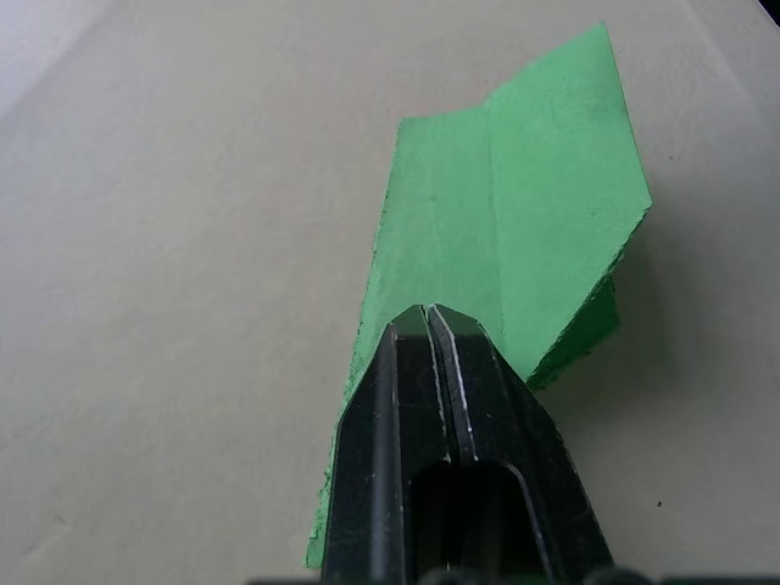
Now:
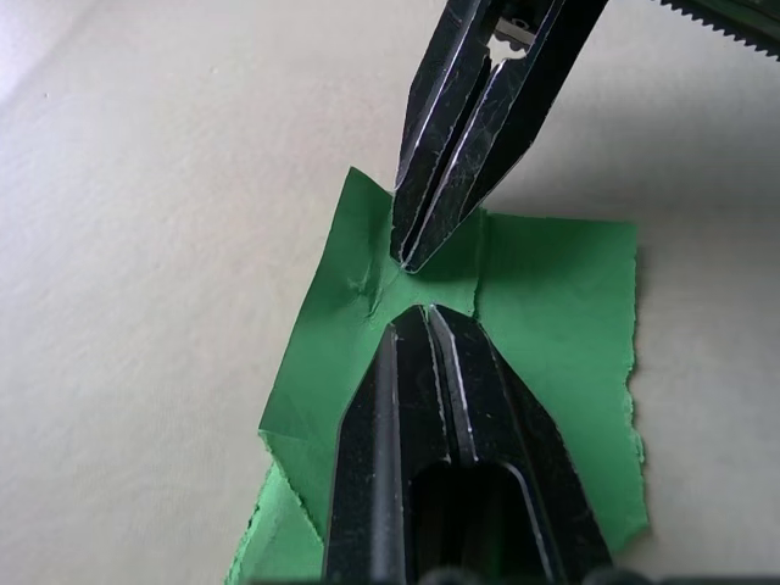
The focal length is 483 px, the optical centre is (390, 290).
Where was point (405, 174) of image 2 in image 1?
moved
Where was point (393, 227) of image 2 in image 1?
moved
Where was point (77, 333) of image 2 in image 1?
[173, 188]
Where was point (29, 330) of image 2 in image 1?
[132, 184]
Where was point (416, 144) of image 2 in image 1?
moved
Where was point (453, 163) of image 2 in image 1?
moved
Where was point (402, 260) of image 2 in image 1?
moved
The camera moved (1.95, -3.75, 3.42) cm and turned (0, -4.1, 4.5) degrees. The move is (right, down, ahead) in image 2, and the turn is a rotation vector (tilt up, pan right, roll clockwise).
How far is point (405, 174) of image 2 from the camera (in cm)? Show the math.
Same point in image 1: it moved, so can't triangulate
Depth ≈ 11.9 cm
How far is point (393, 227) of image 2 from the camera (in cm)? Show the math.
Same point in image 1: it moved, so can't triangulate
Depth ≈ 12.5 cm
